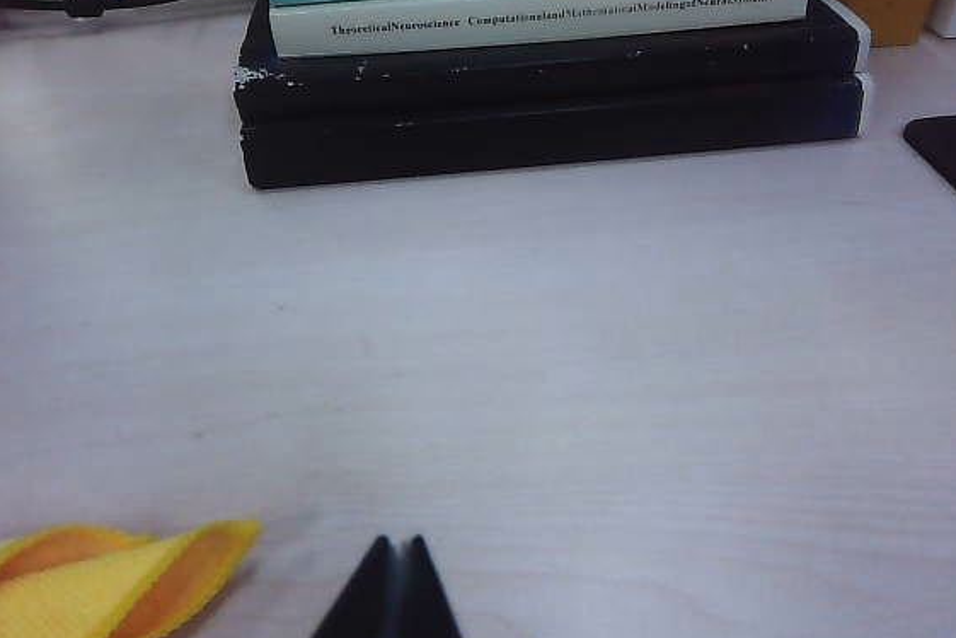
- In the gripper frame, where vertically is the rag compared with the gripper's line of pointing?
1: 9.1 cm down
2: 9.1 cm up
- 1
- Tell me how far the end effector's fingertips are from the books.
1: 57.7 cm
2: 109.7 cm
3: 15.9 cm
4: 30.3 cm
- 4
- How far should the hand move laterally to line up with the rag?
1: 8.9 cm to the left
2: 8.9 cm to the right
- 1
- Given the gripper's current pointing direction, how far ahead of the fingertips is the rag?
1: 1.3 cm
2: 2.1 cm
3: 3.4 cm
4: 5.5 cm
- 4
